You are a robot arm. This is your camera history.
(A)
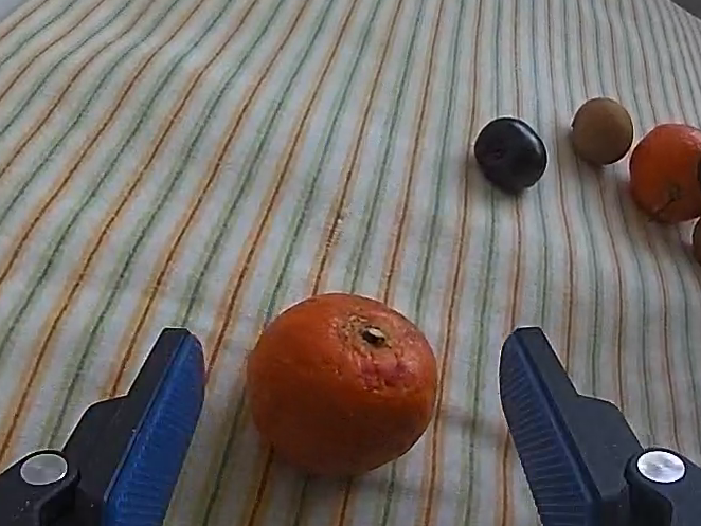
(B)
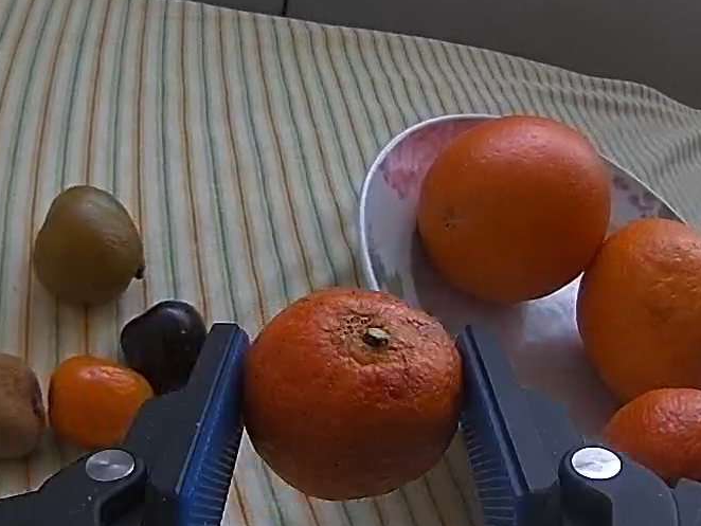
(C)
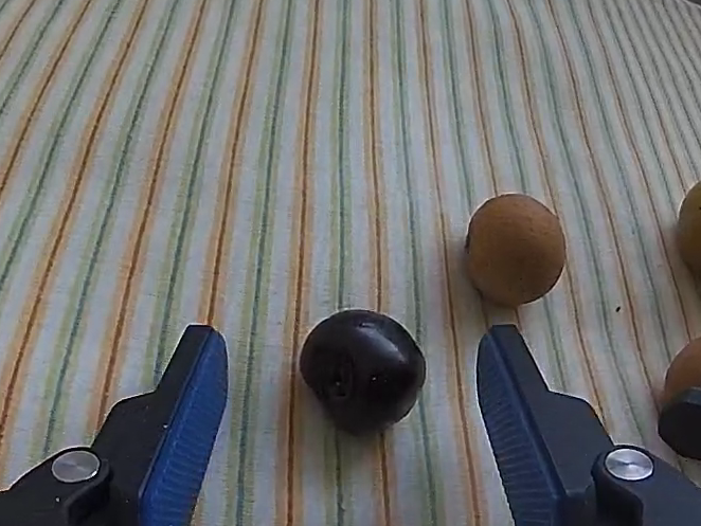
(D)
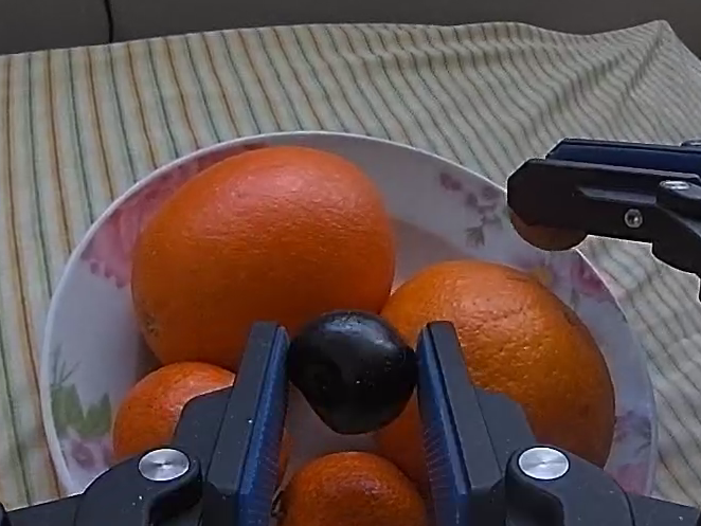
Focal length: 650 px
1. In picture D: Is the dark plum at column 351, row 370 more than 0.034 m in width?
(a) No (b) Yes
(a)
